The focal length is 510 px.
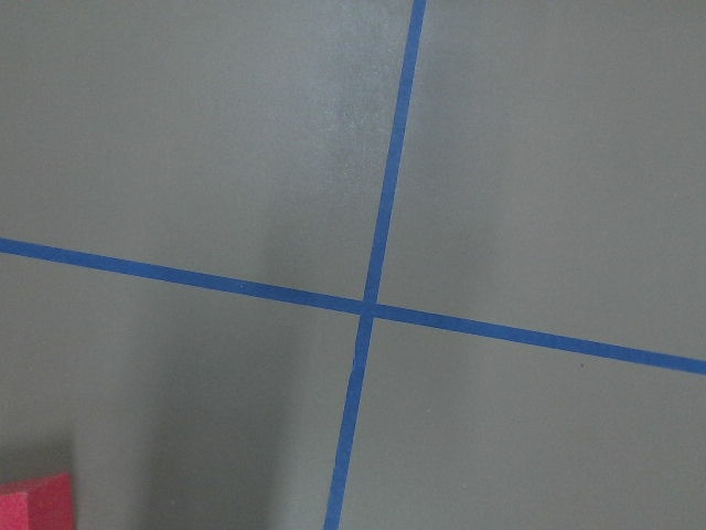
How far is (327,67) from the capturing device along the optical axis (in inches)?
15.21

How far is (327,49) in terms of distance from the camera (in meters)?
0.389

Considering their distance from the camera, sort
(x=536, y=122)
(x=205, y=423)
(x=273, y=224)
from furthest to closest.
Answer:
(x=536, y=122)
(x=273, y=224)
(x=205, y=423)

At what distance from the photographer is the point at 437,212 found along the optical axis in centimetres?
37.2

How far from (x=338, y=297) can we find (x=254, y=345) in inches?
2.60

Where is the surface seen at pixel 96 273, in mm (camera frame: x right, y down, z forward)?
(-177, 7, 352)

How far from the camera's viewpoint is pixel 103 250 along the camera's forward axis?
355 millimetres

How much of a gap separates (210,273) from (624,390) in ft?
0.993

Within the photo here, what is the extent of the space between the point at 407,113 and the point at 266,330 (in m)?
0.191

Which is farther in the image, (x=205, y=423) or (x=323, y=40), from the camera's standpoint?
(x=323, y=40)

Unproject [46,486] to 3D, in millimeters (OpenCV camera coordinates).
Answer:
(-186, 136, 308)

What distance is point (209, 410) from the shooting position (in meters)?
0.341

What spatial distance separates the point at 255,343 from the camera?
0.350 meters

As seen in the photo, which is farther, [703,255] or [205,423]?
[703,255]

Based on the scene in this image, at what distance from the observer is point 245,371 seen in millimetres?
346

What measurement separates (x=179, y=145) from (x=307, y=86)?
0.341 feet

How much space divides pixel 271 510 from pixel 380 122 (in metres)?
0.282

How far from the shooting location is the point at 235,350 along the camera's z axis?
0.348 meters

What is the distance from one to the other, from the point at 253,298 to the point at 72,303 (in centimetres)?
12.3

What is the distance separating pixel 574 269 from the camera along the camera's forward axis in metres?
0.370

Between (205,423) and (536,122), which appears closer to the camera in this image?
(205,423)

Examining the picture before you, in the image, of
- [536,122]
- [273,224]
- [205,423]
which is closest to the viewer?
[205,423]

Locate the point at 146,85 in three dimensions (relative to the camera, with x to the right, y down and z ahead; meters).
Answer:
(-0.153, -0.131, 0.376)
